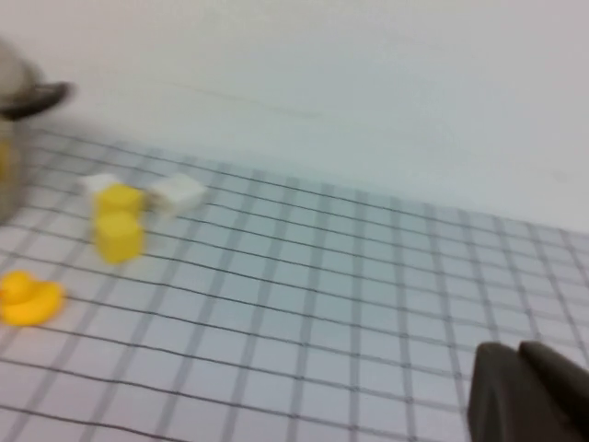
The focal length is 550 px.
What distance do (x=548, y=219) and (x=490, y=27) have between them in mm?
294

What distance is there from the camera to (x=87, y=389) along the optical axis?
0.431m

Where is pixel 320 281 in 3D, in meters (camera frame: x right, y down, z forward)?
(0.037, 0.059, 0.598)

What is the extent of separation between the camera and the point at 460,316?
60.4 cm

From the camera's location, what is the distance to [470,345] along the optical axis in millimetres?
570

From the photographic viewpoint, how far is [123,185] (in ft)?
1.978

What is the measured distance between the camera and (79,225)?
1.958 ft

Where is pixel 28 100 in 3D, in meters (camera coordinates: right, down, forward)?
(-0.226, -0.111, 0.490)

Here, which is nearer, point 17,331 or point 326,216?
point 17,331

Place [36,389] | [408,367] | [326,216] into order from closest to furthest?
[36,389] → [408,367] → [326,216]

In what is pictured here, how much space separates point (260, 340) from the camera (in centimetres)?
51.2

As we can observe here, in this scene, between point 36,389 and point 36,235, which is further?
point 36,235

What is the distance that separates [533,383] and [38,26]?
748mm

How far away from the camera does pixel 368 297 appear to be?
595 mm

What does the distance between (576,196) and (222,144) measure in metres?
0.484

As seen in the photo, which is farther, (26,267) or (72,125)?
(72,125)

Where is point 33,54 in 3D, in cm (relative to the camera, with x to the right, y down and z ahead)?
(-32.5, -22.1, 71.7)

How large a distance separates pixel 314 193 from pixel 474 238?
0.220 metres

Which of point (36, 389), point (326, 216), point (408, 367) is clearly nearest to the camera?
point (36, 389)

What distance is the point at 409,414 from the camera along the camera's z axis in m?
0.480

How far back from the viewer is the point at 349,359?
517 mm

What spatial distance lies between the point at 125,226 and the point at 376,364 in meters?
0.279

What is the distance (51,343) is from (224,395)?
0.487ft
